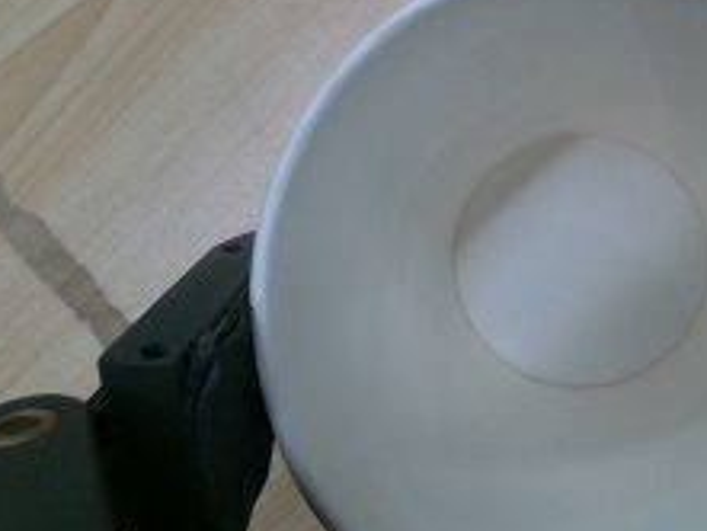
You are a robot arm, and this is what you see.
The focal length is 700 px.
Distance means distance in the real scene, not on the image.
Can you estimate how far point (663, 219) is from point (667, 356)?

0.026 m

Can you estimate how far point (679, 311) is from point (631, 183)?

0.026 m

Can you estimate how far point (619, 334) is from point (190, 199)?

0.098 m

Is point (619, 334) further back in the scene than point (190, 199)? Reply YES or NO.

NO

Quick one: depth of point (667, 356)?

0.122 m

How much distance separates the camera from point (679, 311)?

0.123 m

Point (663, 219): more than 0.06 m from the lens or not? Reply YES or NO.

YES

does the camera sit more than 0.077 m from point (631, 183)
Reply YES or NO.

YES

